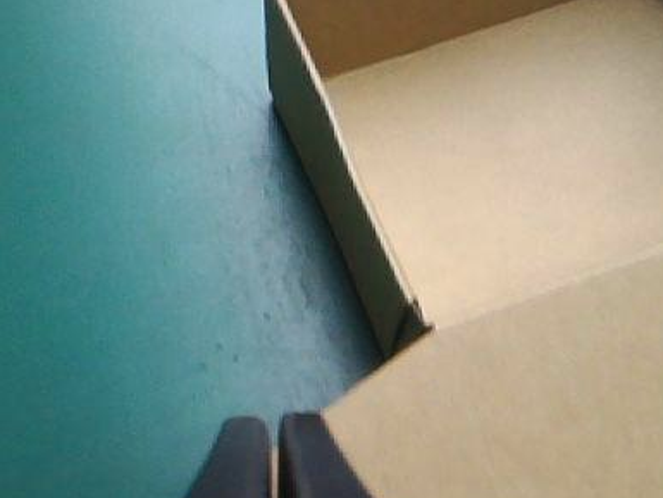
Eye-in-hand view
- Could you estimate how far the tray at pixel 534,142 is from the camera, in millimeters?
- 491mm
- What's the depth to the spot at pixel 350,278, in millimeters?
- 455mm
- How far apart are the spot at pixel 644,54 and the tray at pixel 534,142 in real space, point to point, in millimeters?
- 91mm
